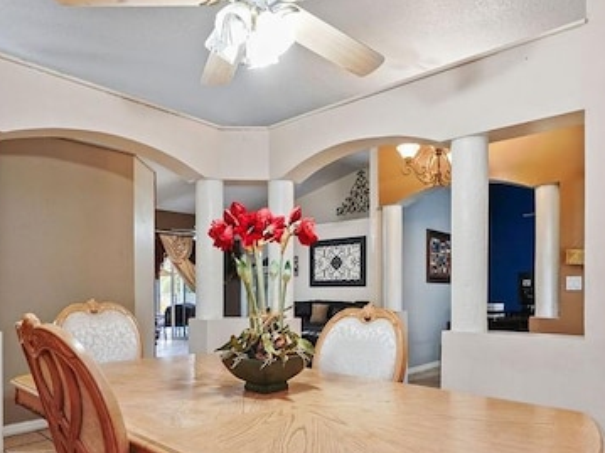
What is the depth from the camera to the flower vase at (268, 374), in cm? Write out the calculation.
Edge pixels: (224, 366), (306, 365)
Physical size across the view ≈ 28.1 cm
Apparent size = sqrt((306 - 224)^2 + (366 - 365)^2) = 82 px
Focal length ≈ 470 px
Depth = focal length * physical size / apparent size = 470 * 28.1 / 82 = 161.1 cm
